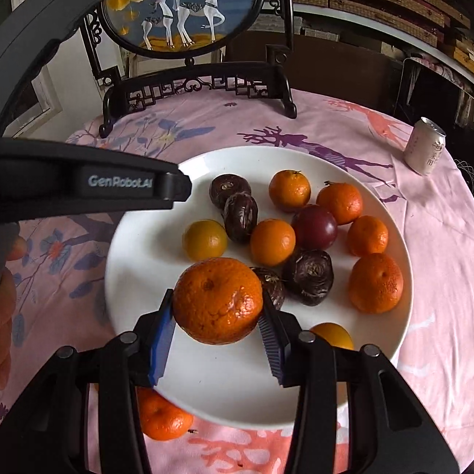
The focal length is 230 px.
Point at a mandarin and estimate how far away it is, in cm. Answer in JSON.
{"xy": [218, 293], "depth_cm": 9.9}
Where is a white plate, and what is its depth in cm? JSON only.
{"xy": [226, 385], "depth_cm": 12.7}
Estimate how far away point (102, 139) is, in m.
0.38
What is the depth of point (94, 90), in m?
0.99
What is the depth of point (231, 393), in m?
0.12
